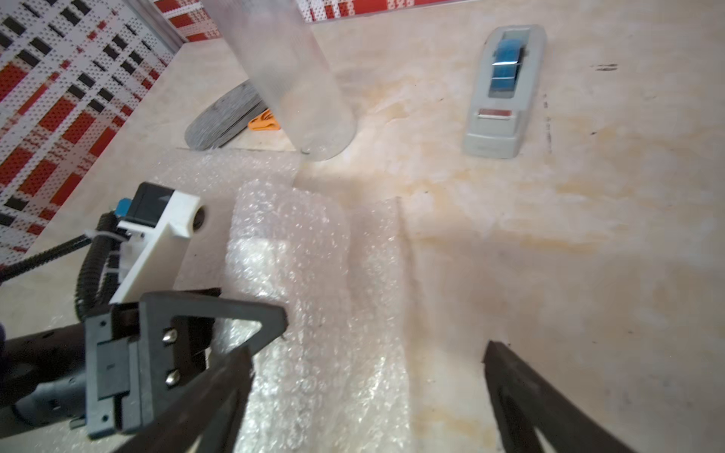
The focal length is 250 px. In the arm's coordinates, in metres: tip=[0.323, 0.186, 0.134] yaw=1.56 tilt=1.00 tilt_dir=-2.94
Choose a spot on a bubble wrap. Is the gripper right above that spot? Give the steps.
Bubble wrap: at (210, 175)
Where the gripper would land: (415, 371)
Offset right in the image: about -0.290 m
Offset up in the image: about 0.244 m
Image right, in the arm's axes = (cos(yaw), sin(yaw)) = (cos(1.56), sin(1.56)) = (0.011, 1.000)
Image up, in the arm's axes = (-sin(yaw), cos(yaw)) = (-1.000, 0.011)
Move = offset right * image right + offset up * image up = -0.290 * (0.011, 1.000) + 0.244 * (-1.000, 0.011) = (-0.247, -0.287) m
New position = tip + move = (0.323, 0.186) + (-0.247, -0.287) = (0.076, -0.101) m
Distance to move = sqrt((-0.247)^2 + (-0.287)^2) = 0.379 m
Lined up (within 0.02 m)? 0.379 >= 0.02, so no
